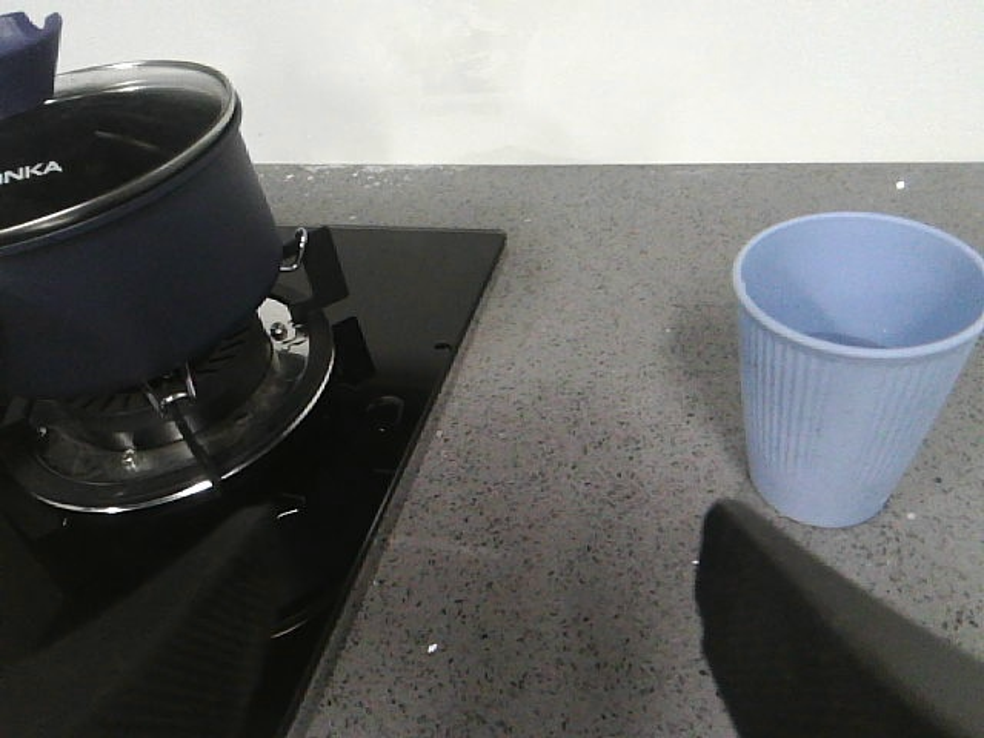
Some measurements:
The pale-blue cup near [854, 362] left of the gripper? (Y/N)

N

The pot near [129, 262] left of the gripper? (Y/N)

Y

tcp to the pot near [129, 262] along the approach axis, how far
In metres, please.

Ignoring sideways offset, the pot near [129, 262] is ahead of the fingertips along the gripper's pointing direction by 0.193 metres.

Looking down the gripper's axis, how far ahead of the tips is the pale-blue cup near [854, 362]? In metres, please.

Moving straight along its axis, the tool tip reaches the level of the pale-blue cup near [854, 362] after 0.114 metres.

